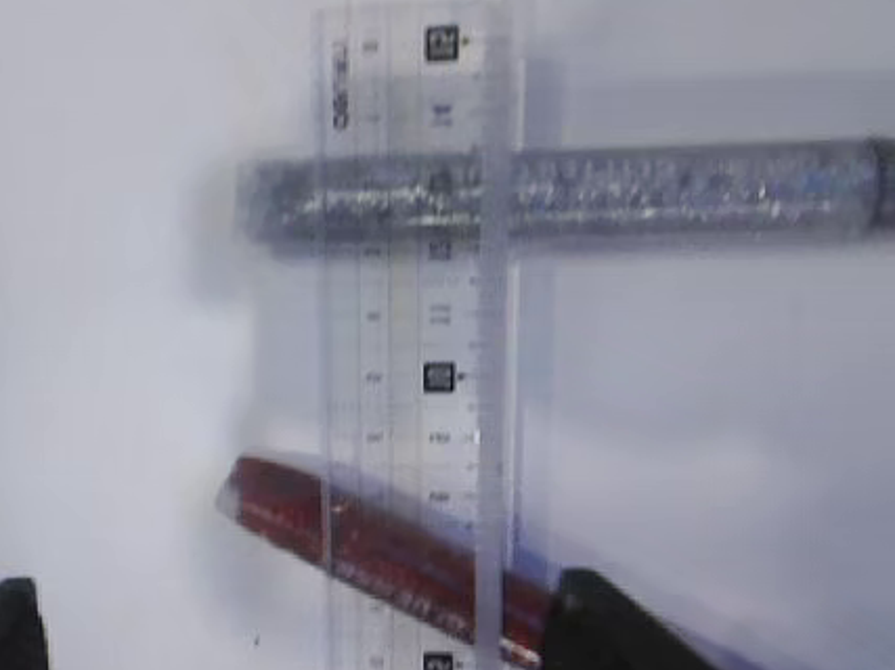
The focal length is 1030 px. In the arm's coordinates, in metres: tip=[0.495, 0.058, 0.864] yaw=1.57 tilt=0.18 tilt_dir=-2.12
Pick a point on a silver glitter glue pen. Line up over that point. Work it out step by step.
Silver glitter glue pen: pixel (835, 187)
Going straight down, the gripper lands at: (336, 412)
Offset right in the picture ~ 0.074 m
Offset up in the picture ~ 0.042 m
Picture right, in the arm's axes = (cos(yaw), sin(yaw)) = (cos(1.57), sin(1.57)) = (0.001, 1.000)
Picture up, in the arm's axes = (-sin(yaw), cos(yaw)) = (-1.000, 0.001)
Move = offset right * picture right + offset up * picture up = 0.074 * (0.001, 1.000) + 0.042 * (-1.000, 0.001) = (-0.042, 0.074) m
Target = tip + move = (0.495, 0.058) + (-0.042, 0.074) = (0.453, 0.132) m
Distance to move = sqrt((-0.042)**2 + 0.074**2) = 0.085 m
Lined up to begin with (within 0.02 m)? 0.085 >= 0.02, so no
